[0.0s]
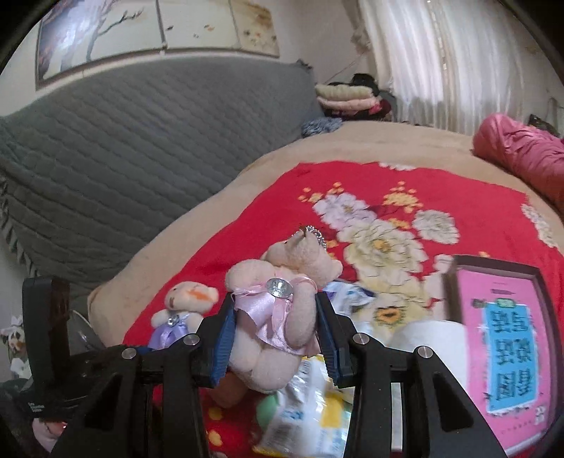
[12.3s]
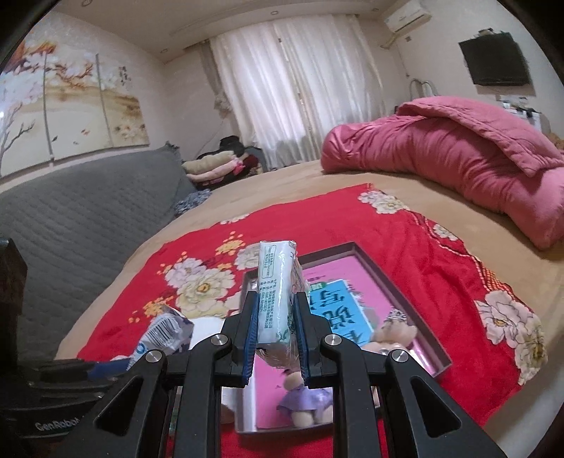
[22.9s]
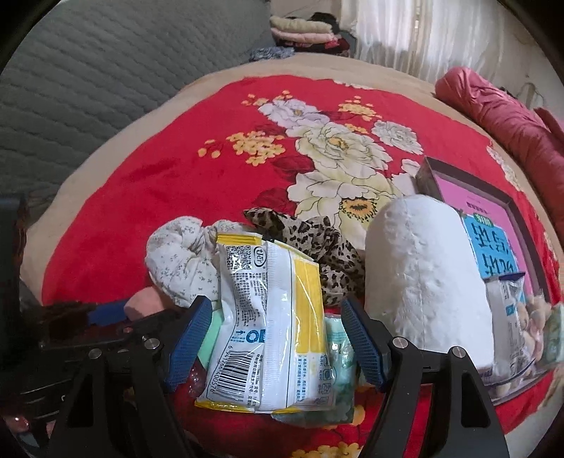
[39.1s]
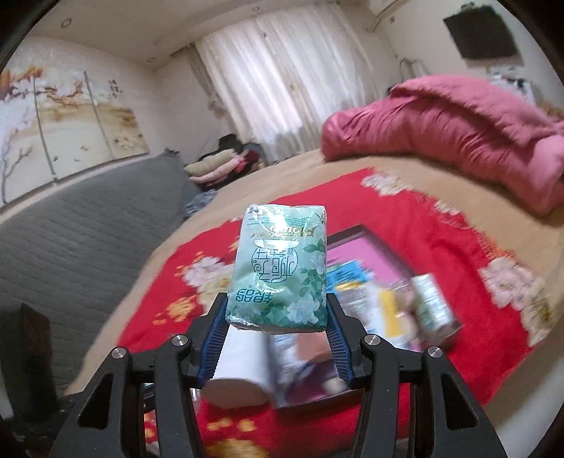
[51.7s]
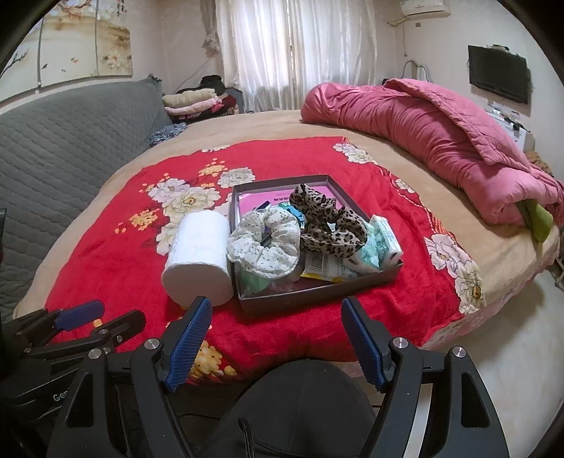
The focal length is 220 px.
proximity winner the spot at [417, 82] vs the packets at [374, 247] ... the packets at [374, 247]
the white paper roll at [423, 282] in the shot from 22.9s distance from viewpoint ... 9.5 cm
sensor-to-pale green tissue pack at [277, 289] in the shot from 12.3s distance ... 11.7 cm
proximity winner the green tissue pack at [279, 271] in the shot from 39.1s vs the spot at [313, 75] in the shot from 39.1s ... the green tissue pack at [279, 271] in the shot from 39.1s
